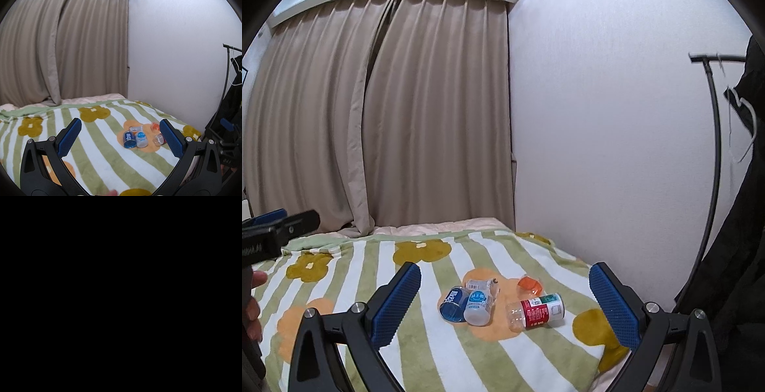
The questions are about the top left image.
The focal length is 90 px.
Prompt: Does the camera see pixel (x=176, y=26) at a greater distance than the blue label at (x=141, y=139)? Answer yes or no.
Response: Yes.

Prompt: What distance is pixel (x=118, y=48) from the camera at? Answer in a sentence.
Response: Looking through the camera, pixel (x=118, y=48) is about 1.011 metres away.

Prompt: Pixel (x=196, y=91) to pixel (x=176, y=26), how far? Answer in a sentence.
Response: From pixel (x=196, y=91) to pixel (x=176, y=26) it is 0.575 metres.

